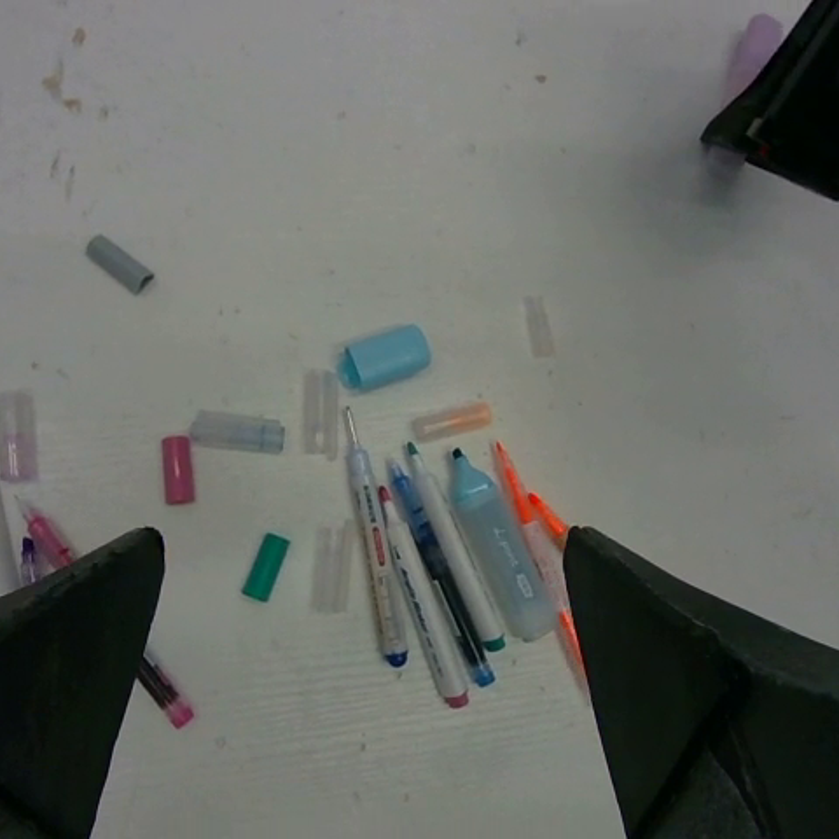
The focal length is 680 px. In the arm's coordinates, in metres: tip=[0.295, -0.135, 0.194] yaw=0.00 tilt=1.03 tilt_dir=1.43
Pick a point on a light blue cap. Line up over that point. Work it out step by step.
Light blue cap: pixel (388, 357)
Where the gripper would land: (294, 541)
Gap right in the image ~ 0.041 m
Gap up in the image ~ 0.089 m
Image right, in the arm's axes = (cos(yaw), sin(yaw)) = (cos(0.00), sin(0.00)) = (1.000, 0.000)
Image up, in the arm's axes = (-sin(yaw), cos(yaw)) = (0.000, 1.000)
Move = gap right * image right + gap up * image up = 0.041 * (1.000, 0.000) + 0.089 * (0.000, 1.000) = (0.041, 0.089) m
Target = tip + move = (0.295, -0.135) + (0.041, 0.089) = (0.336, -0.046) m
Distance to move = sqrt(0.041**2 + 0.089**2) = 0.098 m
Lined up before moving (within 0.02 m)? 0.098 >= 0.02, so no
